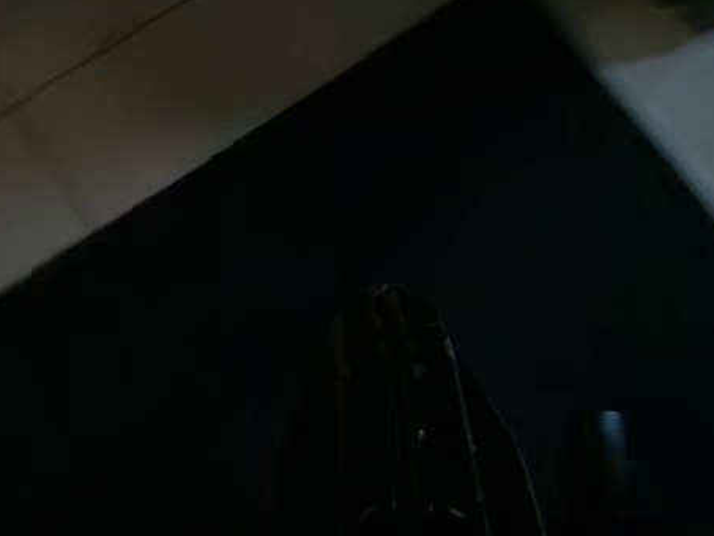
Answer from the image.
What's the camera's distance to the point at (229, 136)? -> The depth is 28.3 in.
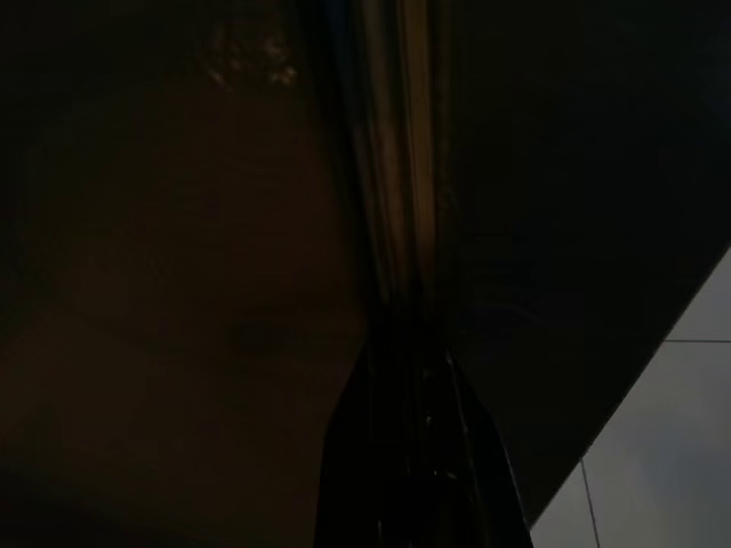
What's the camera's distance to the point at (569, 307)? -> The depth is 3.6 in.
